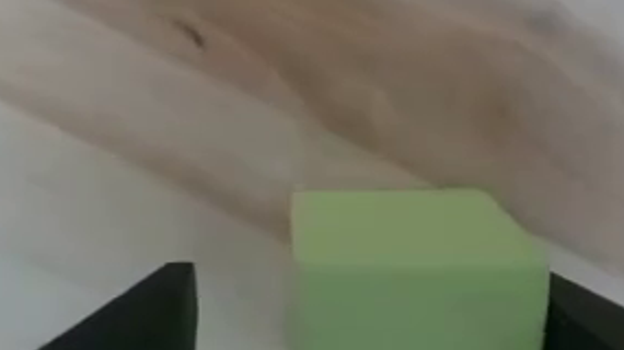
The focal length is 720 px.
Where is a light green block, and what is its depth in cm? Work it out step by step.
Position in the image: (423, 267)
Edges: (292, 328), (541, 328)
Size in pixels = 541 - 292 = 249 px
Real size: about 3.0 cm
Distance from the camera = focal length * real size / size in pixels = 720 * 3.0 / 249 = 8.7 cm
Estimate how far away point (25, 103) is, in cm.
11.0
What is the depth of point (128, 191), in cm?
11.4
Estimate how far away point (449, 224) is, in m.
0.097
